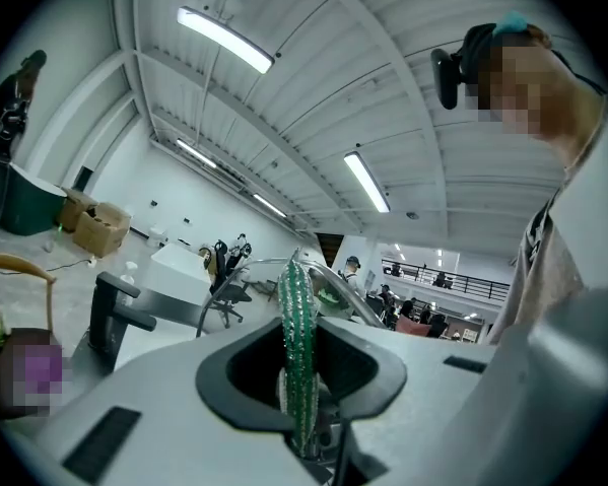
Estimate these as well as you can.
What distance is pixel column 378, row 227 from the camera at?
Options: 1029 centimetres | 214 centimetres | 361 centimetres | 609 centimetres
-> 361 centimetres
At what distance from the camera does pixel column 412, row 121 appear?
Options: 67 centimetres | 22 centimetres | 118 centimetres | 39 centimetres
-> 118 centimetres
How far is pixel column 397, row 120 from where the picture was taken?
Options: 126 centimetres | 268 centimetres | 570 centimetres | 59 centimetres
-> 126 centimetres
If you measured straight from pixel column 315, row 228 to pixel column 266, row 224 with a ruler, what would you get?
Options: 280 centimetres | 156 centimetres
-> 156 centimetres
